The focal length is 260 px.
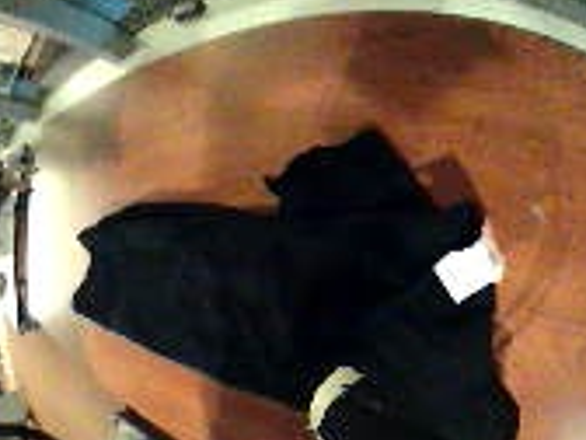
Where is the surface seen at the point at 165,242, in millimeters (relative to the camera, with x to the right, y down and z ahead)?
(-137, 21, 266)

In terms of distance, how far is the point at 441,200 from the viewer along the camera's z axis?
216mm

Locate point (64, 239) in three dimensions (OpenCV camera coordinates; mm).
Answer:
(-501, 19, 461)

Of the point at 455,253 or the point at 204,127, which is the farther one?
the point at 204,127

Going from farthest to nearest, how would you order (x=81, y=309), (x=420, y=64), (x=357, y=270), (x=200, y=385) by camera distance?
1. (x=81, y=309)
2. (x=200, y=385)
3. (x=420, y=64)
4. (x=357, y=270)

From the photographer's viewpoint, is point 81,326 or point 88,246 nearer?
point 88,246

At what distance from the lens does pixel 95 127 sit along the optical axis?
44.3 cm

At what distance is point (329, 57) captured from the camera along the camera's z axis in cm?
27.1

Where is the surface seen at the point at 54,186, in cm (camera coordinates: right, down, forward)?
(-58.6, -11.2, 51.1)

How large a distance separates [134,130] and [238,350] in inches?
14.73

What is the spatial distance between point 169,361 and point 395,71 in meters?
0.45

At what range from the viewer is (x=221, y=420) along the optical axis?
27.2cm

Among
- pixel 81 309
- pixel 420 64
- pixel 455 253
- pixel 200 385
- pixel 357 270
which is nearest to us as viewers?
pixel 455 253

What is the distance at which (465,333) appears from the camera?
161 mm

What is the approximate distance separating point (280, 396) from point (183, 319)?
0.15 metres

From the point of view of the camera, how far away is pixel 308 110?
27.2cm

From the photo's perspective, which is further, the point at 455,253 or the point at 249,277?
the point at 249,277

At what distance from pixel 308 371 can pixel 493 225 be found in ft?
0.69

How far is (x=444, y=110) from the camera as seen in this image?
222 mm

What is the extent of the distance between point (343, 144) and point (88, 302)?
1.472ft

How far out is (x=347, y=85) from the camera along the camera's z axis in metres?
0.26

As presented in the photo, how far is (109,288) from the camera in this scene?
0.35m

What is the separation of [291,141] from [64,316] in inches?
24.60
